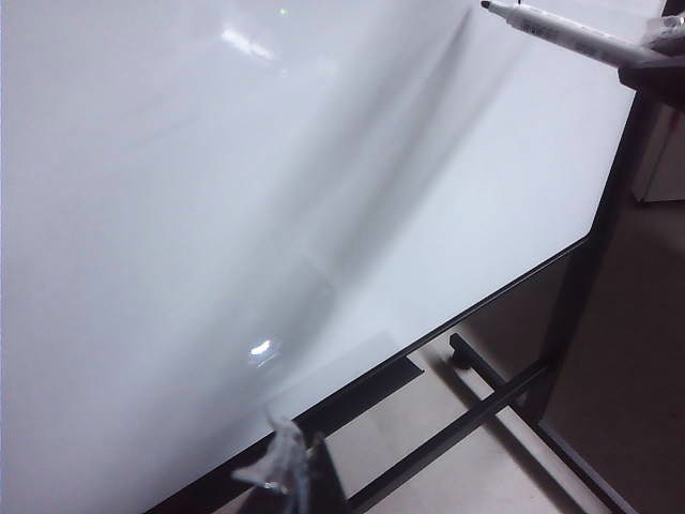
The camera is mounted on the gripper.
Tell me how far into the scene the spot at (321,351) sits, measured from the camera. Answer: 47.9 cm
The spot at (158,378) is how far from the camera? Answer: 37.9 cm
Depth estimate for the spot at (538,417), please. Answer: 107.6 cm
Quick one: the spot at (308,293) or the spot at (651,239), which is farther out from the camera? Answer: the spot at (651,239)
Need depth of the spot at (624,300) from the camera. Answer: 138.2 cm
What's the z-distance of the spot at (651,469) from the camera? Answer: 106.9 cm
